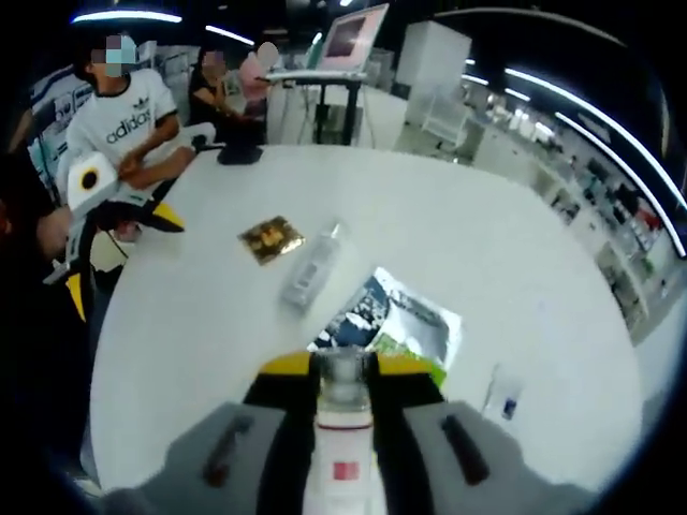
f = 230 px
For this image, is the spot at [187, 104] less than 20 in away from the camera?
no
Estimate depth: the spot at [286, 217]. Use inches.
roughly 12 in
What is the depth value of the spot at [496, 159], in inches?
roughly 79 in
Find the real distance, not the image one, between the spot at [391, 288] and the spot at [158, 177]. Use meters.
roughly 0.61 m
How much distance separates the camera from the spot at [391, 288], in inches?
roughly 9 in
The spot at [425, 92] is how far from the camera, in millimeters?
roughly 3316 mm
